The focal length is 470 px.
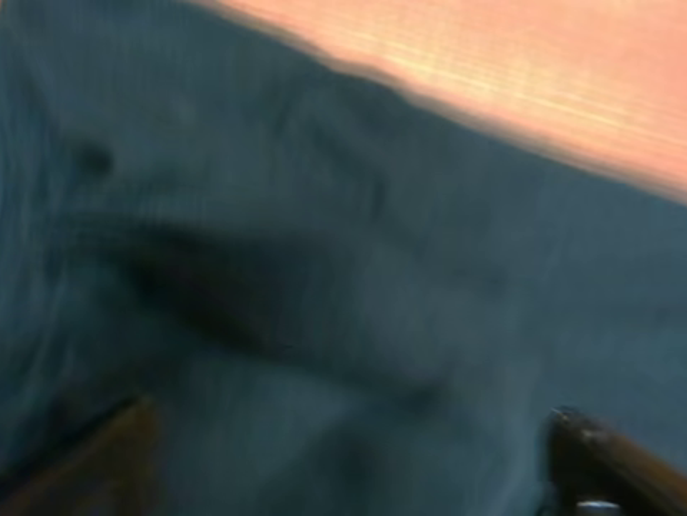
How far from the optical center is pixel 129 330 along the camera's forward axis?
0.16m

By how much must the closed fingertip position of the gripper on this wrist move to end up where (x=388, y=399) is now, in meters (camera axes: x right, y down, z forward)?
(0.016, 0.018, 0.077)

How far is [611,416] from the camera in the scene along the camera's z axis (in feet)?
0.63

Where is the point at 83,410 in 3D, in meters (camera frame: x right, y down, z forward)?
(-0.084, 0.049, 0.150)

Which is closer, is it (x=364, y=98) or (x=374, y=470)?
(x=374, y=470)

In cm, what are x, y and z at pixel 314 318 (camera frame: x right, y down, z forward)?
(-1.1, 2.2, 17.2)

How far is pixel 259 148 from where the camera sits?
180mm

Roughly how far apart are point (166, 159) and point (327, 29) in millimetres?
89

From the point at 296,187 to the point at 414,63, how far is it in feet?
0.27

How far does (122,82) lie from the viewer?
6.73 inches

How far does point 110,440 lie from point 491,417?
14.4 centimetres

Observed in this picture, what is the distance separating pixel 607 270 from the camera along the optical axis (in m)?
0.21

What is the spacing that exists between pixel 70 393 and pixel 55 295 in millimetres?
32

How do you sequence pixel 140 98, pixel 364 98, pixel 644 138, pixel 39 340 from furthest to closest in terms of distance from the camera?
pixel 644 138
pixel 364 98
pixel 140 98
pixel 39 340

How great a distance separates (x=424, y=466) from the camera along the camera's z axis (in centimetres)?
17.1

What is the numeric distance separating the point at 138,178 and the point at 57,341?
0.06 meters

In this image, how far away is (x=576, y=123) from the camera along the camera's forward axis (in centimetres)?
22.0

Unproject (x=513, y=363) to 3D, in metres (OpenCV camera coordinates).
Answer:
(0.069, 0.043, 0.186)

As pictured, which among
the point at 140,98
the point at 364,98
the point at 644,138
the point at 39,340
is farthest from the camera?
the point at 644,138

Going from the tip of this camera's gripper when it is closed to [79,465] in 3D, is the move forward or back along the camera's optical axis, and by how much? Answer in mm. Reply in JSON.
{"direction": "back", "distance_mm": 24}

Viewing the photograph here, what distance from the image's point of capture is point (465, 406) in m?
0.18

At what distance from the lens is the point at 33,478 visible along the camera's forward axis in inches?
2.46

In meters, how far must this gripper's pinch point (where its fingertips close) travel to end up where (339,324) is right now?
0.08

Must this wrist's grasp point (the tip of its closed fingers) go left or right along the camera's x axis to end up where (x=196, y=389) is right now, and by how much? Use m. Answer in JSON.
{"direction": "left", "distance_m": 0.051}

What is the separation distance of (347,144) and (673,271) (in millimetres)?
165

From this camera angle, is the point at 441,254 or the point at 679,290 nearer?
the point at 441,254
